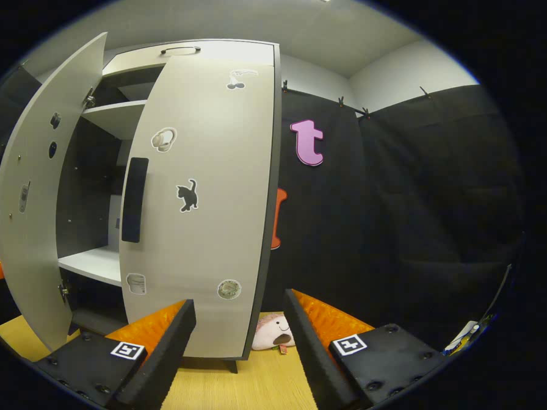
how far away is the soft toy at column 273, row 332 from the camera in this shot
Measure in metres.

Approx. 0.53 metres.

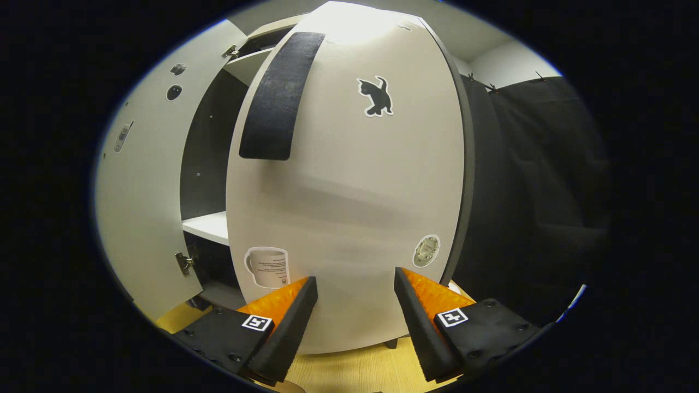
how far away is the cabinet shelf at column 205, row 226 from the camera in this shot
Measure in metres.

Approx. 0.24 metres.

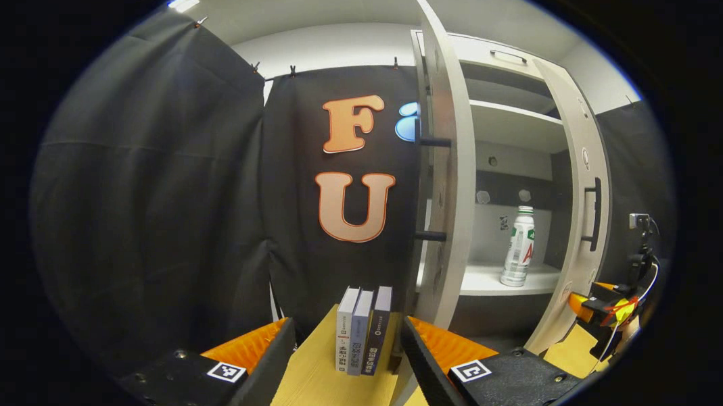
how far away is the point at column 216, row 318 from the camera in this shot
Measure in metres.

Approx. 0.58 metres.

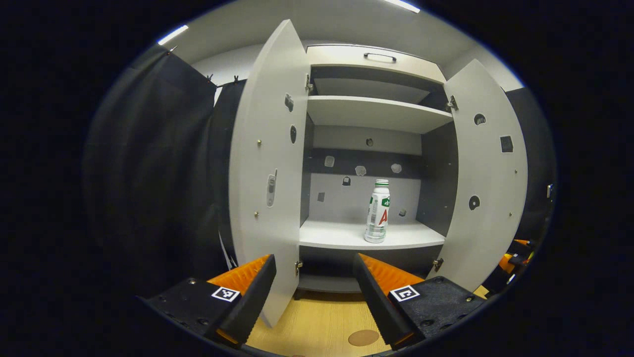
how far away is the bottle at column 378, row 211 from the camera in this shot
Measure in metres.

Approx. 0.40 metres.

